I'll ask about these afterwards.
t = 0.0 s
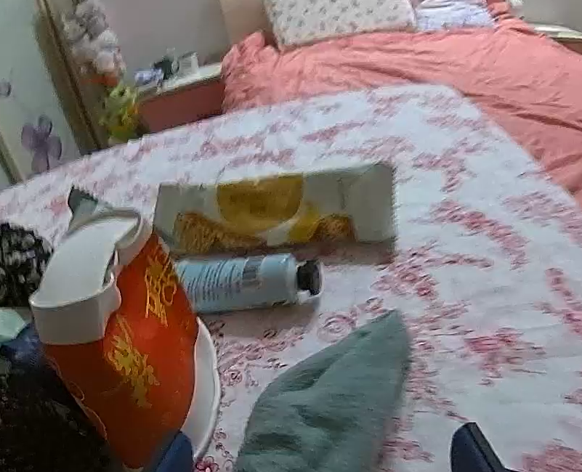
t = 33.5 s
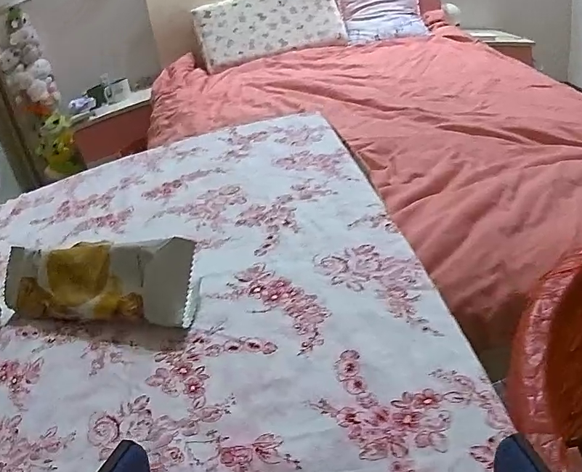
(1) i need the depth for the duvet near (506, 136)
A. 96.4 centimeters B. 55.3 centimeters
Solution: A
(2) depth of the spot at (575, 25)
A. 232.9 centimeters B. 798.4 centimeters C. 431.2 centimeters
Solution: A
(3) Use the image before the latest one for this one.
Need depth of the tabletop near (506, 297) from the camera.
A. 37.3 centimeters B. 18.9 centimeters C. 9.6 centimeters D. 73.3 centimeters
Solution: B
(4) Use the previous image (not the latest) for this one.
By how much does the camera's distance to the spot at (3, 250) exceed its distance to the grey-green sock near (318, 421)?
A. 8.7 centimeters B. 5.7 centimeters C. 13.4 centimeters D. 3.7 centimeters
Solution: A
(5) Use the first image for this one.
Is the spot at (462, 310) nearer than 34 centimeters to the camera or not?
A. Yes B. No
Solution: A
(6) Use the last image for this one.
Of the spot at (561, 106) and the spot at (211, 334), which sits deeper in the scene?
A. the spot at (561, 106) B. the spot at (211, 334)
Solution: A
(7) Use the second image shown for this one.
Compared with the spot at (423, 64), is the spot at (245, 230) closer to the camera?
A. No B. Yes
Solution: B
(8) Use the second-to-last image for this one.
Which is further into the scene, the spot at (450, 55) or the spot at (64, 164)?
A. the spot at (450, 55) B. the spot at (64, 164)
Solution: B
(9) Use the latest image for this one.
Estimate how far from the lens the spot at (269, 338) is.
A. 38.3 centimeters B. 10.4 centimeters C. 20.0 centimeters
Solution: C
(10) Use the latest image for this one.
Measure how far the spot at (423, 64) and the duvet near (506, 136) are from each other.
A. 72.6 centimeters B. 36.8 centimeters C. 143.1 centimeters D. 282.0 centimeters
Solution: A
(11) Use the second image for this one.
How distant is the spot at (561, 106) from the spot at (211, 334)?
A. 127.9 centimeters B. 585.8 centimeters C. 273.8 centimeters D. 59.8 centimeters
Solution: A
